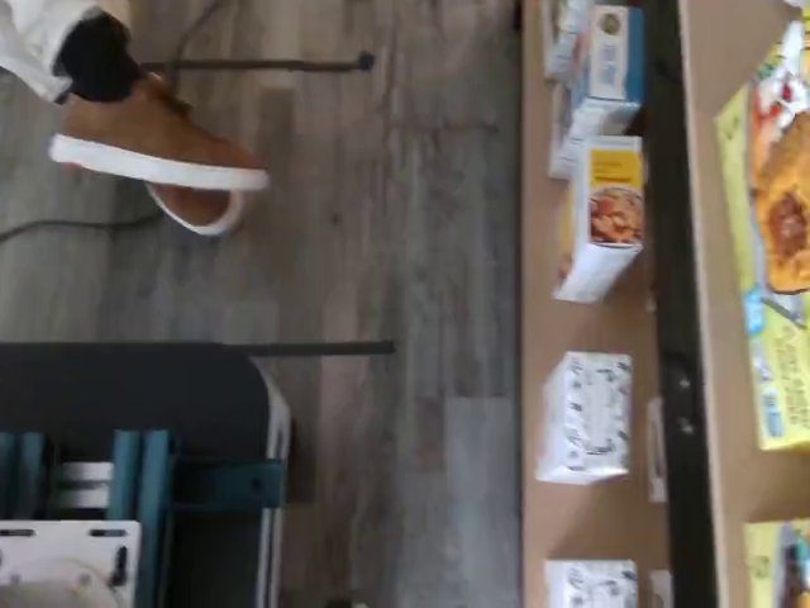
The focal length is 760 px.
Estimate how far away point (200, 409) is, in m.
0.713
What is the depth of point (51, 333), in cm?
109.2
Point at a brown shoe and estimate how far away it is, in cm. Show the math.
Location: (206, 212)
Opposite edges: (162, 208), (240, 216)
Size in the image = sqrt((240 - 162)^2 + (216 - 208)^2) = 78 px
Physical size: about 11.1 cm
Depth = focal length * physical size / size in the image = 760 * 11.1 / 78 = 108.2 cm
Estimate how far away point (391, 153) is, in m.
1.174
